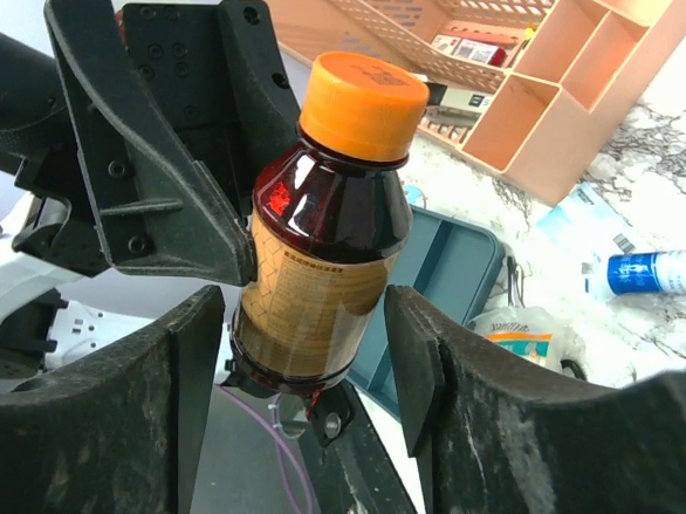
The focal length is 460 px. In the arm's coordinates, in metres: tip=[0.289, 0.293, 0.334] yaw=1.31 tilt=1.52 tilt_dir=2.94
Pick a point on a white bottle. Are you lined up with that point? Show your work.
White bottle: pixel (649, 273)
Where the gripper would land if it went straight down: (304, 291)
Gap right in the image ≈ 0.035 m
Gap up in the image ≈ 0.089 m
Image right, in the arm's axes = (cos(yaw), sin(yaw)) = (cos(1.31), sin(1.31)) = (0.258, 0.966)
Image up, in the arm's axes = (-sin(yaw), cos(yaw)) = (-0.966, 0.258)
Move = gap right × image right + gap up × image up = 0.035 × (0.258, 0.966) + 0.089 × (-0.966, 0.258) = (-0.077, 0.057) m
Target = tip + move = (0.289, 0.293) + (-0.077, 0.057) = (0.212, 0.350) m
Length of the move = √((-0.077)² + 0.057²) = 0.096 m
Lined up (within 0.02 m)? 0.096 ≥ 0.02, so no
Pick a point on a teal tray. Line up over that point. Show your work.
Teal tray: pixel (448, 261)
Where the gripper would land if it went straight down: (304, 291)
Gap right in the image ≈ -0.141 m (as if seen from straight overhead; perspective puts the point's pixel right of the landing spot)
Gap up in the image ≈ 0.193 m
Image right, in the arm's axes = (cos(yaw), sin(yaw)) = (cos(1.31), sin(1.31)) = (0.258, 0.966)
Image up, in the arm's axes = (-sin(yaw), cos(yaw)) = (-0.966, 0.258)
Move = gap right × image right + gap up × image up = -0.141 × (0.258, 0.966) + 0.193 × (-0.966, 0.258) = (-0.223, -0.086) m
Target = tip + move = (0.289, 0.293) + (-0.223, -0.086) = (0.066, 0.207) m
Length of the move = √((-0.223)² + (-0.086)²) = 0.239 m
Lined up before moving (within 0.02 m)? 0.239 ≥ 0.02, so no
